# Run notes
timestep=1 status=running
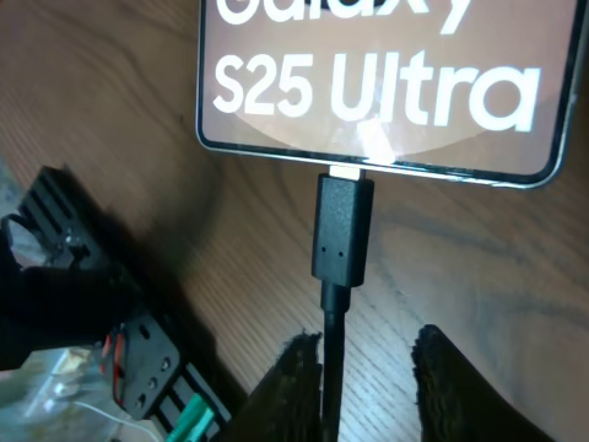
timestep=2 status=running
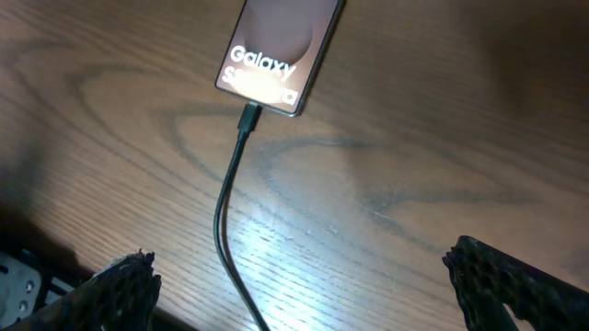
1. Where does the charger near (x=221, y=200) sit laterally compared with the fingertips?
0.060 m to the left
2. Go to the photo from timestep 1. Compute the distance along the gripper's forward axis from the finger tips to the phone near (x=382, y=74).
~0.015 m
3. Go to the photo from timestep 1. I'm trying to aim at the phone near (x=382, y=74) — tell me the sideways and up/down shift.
0.006 m to the right and 0.064 m up
